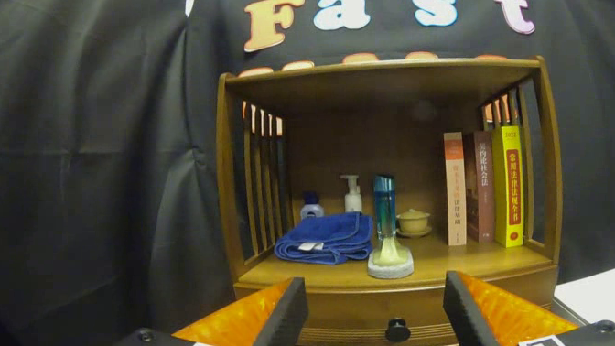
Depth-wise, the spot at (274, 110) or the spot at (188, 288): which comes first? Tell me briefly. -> That's the spot at (274, 110).
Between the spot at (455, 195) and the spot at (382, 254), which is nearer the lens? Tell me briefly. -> The spot at (382, 254) sits closer.
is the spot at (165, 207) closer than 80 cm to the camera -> No.
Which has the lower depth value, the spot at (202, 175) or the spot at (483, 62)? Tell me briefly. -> I'd say the spot at (483, 62).
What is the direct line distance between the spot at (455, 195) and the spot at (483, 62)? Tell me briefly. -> About 35.6 cm.
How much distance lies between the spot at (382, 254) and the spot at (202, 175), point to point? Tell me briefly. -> 110.5 cm or so.
